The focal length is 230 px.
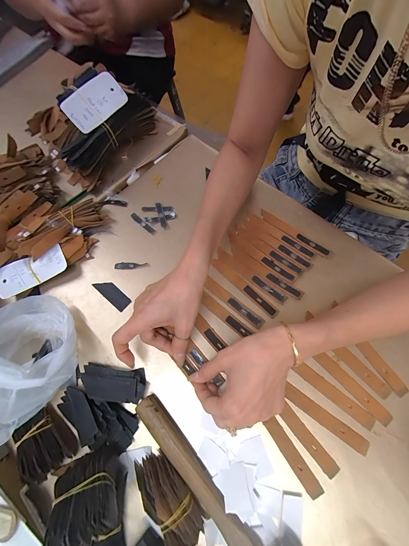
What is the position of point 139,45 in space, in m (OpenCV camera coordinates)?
(-0.203, -0.709, 0.713)

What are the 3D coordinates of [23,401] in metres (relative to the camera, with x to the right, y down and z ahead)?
(-0.197, 0.140, 0.248)

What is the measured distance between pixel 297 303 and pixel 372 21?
0.27 metres

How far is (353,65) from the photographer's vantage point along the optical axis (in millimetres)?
188

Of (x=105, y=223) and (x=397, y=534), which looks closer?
(x=397, y=534)

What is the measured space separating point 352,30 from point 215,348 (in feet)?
1.07

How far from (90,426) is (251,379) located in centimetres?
19.6

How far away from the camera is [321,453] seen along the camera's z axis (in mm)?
257

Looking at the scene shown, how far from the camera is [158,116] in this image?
18.10 inches

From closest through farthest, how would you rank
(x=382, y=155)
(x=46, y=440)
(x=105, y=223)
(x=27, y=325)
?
(x=382, y=155)
(x=46, y=440)
(x=27, y=325)
(x=105, y=223)

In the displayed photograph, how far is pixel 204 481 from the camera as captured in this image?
0.24 meters

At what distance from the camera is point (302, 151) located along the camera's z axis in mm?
439

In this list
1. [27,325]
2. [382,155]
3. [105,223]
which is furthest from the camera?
[105,223]

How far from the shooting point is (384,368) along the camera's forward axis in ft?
0.94

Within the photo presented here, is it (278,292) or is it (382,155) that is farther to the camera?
(278,292)

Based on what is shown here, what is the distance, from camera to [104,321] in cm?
33.1

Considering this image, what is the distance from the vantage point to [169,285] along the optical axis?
0.26m

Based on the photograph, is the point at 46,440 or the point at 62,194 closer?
the point at 46,440

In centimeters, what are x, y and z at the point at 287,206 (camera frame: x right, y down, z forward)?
(13.8, -11.0, 38.0)

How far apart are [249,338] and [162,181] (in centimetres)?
31.9

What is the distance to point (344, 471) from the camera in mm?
250

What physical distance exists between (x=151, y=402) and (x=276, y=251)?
0.27 m

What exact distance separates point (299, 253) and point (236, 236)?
0.10 meters
